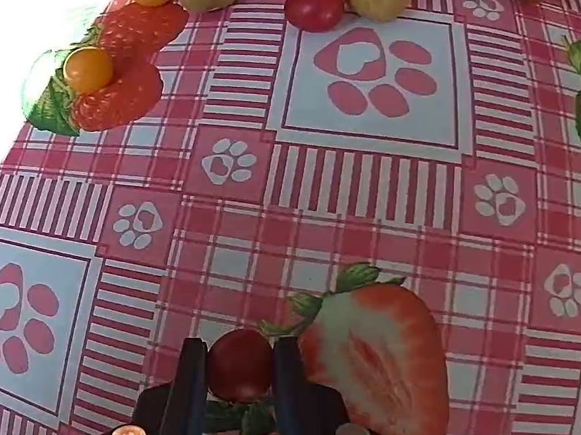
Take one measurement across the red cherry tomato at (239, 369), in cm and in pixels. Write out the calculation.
Physical span ≈ 2.1 cm
Edges: (239, 328), (239, 402)
Apparent span = 402 - 328 = 74 px
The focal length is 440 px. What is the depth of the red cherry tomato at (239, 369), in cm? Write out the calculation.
Distance from the camera = focal length * physical span / apparent span = 440 * 2.1 / 74 = 12.5 cm
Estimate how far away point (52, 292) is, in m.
0.161
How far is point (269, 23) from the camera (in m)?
0.170
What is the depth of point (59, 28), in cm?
20.2
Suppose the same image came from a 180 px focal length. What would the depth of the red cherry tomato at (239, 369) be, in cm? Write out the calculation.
Distance from the camera = focal length * physical span / apparent span = 180 * 2.1 / 74 = 5.1 cm
